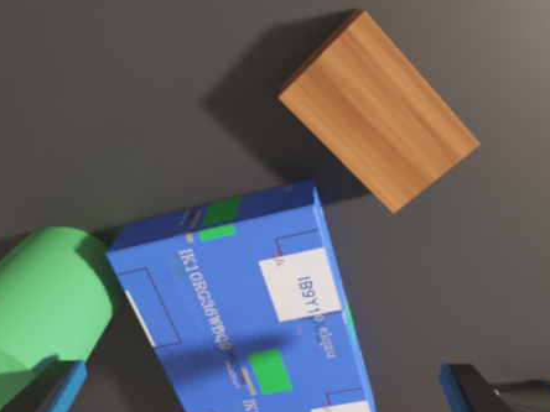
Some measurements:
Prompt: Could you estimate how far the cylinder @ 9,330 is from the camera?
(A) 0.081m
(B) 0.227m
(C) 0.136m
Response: C

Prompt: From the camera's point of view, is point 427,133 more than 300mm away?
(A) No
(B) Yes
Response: A

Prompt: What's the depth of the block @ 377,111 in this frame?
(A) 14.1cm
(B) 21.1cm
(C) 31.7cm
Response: A

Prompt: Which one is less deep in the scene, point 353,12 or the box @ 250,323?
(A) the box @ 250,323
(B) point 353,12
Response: B

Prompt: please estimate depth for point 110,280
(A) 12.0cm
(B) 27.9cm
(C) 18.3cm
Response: C

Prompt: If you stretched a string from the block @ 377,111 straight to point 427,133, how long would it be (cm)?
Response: 1.7cm

